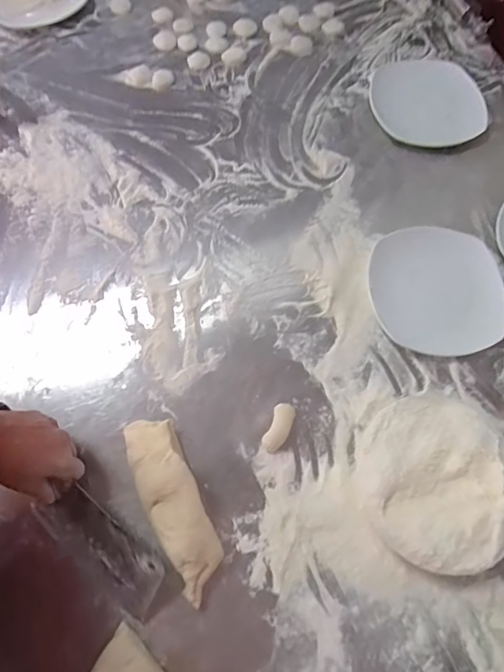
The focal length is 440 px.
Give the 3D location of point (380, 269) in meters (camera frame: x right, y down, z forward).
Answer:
(0.177, -0.094, 0.627)

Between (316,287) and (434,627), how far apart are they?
406mm

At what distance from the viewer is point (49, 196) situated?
63.8 centimetres

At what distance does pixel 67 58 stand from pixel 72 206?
31.9cm

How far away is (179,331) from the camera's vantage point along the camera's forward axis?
58.9 centimetres

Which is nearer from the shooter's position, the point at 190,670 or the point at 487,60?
the point at 190,670

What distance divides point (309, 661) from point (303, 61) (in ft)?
2.862

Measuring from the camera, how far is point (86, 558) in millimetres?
499

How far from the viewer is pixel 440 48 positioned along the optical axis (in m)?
0.799

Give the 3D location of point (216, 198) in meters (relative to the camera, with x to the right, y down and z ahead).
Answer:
(-0.055, -0.211, 0.660)

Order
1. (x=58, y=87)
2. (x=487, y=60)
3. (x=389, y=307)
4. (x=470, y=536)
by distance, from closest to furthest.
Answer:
(x=470, y=536), (x=389, y=307), (x=58, y=87), (x=487, y=60)

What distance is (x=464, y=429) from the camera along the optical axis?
50.5cm

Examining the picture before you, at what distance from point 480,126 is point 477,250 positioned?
24.2 centimetres

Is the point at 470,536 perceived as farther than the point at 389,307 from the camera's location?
No

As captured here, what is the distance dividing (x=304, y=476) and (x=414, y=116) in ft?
1.946

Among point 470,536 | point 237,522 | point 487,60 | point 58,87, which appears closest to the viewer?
point 470,536

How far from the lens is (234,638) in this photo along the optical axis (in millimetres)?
499

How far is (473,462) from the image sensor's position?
49.5 centimetres

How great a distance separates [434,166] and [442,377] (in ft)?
1.141

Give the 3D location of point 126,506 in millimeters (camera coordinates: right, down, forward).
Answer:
(-148, 198, 529)

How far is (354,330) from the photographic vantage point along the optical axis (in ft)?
1.994

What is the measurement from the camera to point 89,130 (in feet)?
2.245

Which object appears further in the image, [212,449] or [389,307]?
[389,307]
